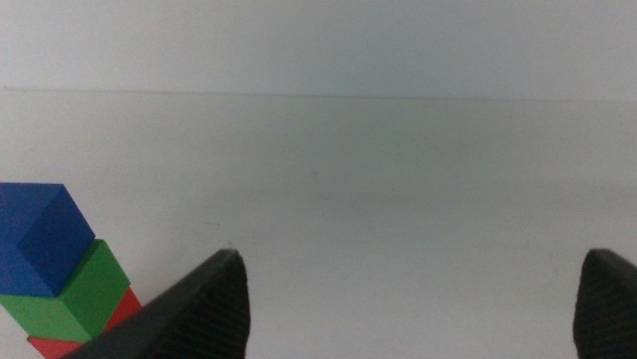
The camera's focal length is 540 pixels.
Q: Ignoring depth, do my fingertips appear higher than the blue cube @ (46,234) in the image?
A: No.
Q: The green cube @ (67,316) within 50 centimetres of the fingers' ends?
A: Yes.
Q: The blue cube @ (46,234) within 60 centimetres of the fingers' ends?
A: Yes.
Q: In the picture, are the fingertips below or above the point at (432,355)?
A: Above.
